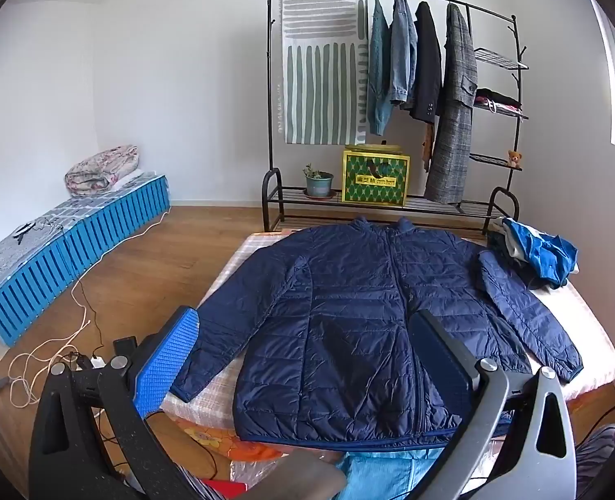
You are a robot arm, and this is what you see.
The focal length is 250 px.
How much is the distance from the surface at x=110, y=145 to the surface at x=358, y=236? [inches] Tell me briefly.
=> I get 96.9 in.
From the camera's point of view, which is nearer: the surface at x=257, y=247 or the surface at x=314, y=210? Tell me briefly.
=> The surface at x=257, y=247 is the nearer one.
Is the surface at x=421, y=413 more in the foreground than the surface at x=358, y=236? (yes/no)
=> yes
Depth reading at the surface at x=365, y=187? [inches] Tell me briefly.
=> Depth: 51.3 in.
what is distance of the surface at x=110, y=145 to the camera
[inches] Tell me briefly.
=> It's roughly 67.9 in from the lens.
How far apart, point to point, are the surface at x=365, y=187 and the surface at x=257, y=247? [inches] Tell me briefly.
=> My estimate is 28.8 in.
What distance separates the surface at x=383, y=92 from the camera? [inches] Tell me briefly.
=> Roughly 35.0 in.
